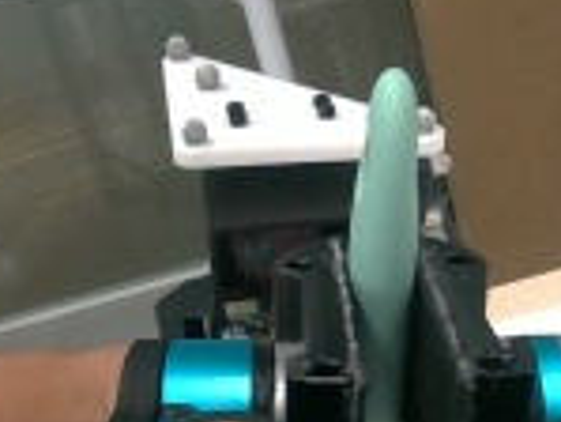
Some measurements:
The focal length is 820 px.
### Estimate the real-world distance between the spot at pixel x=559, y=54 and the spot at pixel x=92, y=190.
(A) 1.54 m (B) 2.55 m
A

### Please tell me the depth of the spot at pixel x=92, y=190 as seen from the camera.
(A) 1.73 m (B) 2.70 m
B

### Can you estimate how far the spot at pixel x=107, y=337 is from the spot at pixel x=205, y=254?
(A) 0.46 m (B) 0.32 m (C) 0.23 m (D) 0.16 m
A

